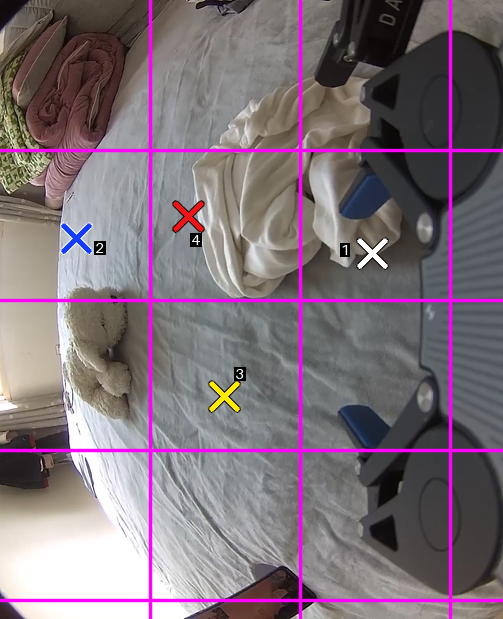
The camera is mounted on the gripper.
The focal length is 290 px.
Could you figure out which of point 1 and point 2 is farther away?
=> point 2
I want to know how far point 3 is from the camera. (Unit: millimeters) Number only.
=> 301
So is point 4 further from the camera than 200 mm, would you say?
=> Yes
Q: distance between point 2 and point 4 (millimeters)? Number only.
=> 763
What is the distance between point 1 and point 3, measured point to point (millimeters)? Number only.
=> 213
